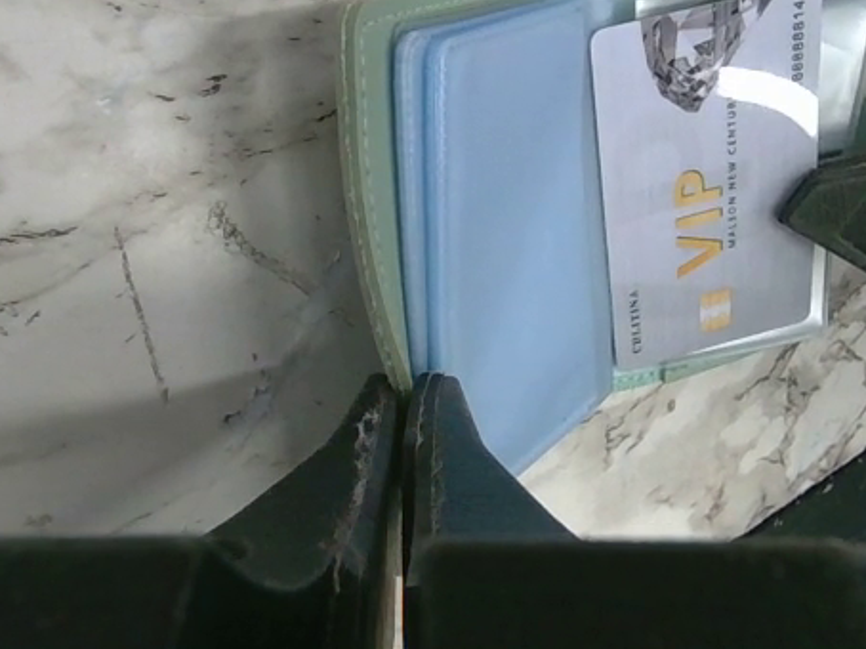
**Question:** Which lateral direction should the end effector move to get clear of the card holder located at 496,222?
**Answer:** Left.

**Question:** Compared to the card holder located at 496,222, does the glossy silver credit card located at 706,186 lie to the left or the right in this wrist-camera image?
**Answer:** Right.

